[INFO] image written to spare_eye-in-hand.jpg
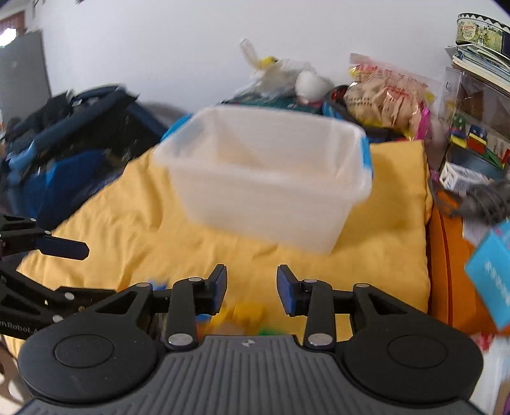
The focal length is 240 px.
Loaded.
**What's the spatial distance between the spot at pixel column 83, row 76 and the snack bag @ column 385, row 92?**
Approximately 157.6 cm.

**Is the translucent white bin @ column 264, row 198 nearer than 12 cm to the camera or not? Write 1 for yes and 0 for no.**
0

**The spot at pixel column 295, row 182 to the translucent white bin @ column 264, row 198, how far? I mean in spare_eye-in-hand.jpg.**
Estimated: 5.2 cm.

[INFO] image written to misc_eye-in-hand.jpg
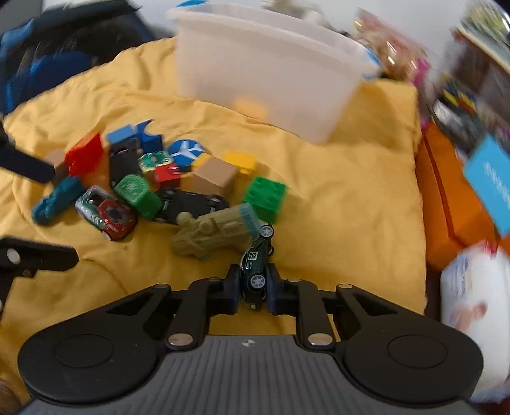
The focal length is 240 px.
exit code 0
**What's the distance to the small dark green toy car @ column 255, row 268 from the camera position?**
It's about 13.5 cm away.

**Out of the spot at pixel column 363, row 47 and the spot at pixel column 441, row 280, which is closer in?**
Looks like the spot at pixel column 441, row 280.

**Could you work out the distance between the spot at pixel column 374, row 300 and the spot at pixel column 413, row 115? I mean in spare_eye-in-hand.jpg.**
Best guess: 51.6 cm.

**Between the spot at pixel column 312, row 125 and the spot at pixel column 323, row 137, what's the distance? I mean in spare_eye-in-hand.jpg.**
That's roughly 2.8 cm.

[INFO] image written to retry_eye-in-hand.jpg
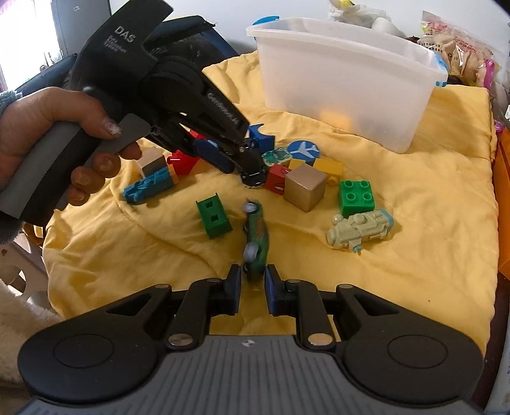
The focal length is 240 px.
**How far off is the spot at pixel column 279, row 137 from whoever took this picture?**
Estimated at 29.3 cm.

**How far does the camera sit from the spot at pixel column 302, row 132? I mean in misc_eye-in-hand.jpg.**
Looks like 30.5 cm.

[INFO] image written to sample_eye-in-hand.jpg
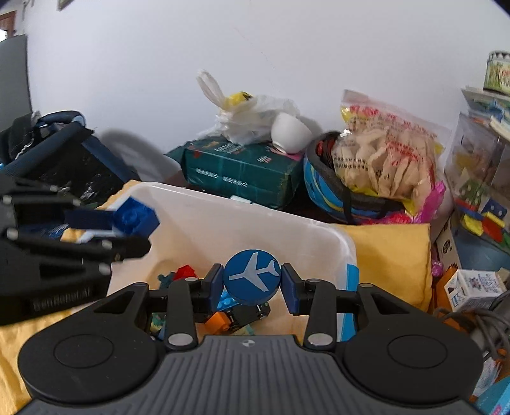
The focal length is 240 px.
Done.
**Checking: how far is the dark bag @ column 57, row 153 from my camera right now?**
43.8 cm, roughly.

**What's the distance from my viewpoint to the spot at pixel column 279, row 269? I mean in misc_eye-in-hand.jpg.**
Depth: 17.1 cm.

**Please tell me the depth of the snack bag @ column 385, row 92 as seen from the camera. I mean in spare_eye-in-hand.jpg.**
Roughly 44.3 cm from the viewpoint.

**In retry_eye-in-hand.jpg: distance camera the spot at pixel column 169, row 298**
Around 8.3 cm.

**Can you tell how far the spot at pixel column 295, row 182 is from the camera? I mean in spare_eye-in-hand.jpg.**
Its depth is about 23.6 cm.

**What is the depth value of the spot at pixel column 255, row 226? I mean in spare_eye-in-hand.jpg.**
The depth is 32.6 cm.

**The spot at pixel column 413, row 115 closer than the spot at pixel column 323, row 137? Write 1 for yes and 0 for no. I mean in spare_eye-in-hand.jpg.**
0

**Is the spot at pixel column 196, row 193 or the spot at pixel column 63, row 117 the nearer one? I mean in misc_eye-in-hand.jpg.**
I'd say the spot at pixel column 196, row 193.

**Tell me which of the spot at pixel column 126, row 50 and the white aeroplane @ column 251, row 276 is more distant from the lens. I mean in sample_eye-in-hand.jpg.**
The spot at pixel column 126, row 50 sits farther back.

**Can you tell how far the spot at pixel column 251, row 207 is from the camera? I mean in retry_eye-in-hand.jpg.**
Somewhere near 18.6 cm.

